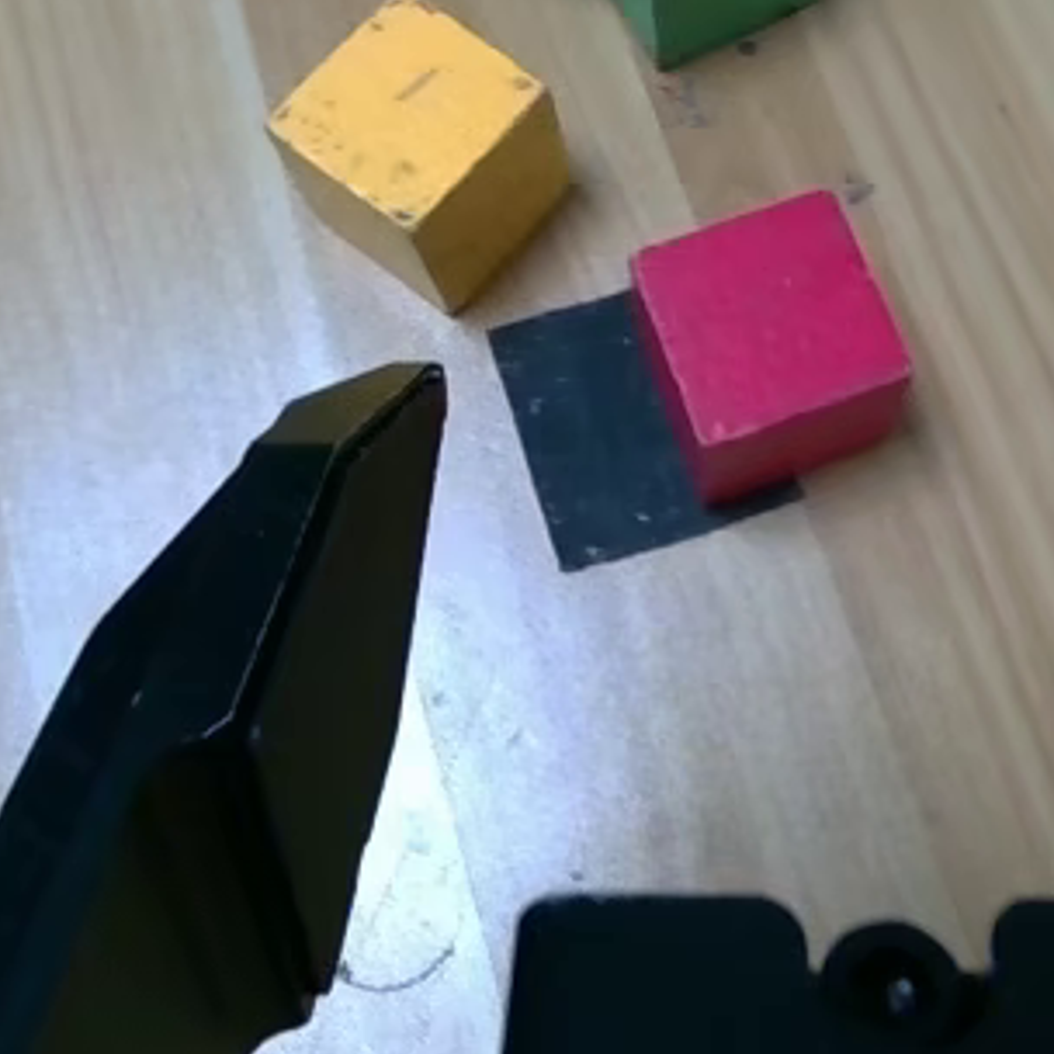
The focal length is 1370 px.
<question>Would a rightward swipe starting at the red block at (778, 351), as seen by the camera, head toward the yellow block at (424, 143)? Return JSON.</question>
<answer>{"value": "no"}</answer>
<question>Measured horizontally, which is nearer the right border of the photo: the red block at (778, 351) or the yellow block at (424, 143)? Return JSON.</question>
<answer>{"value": "the red block"}</answer>
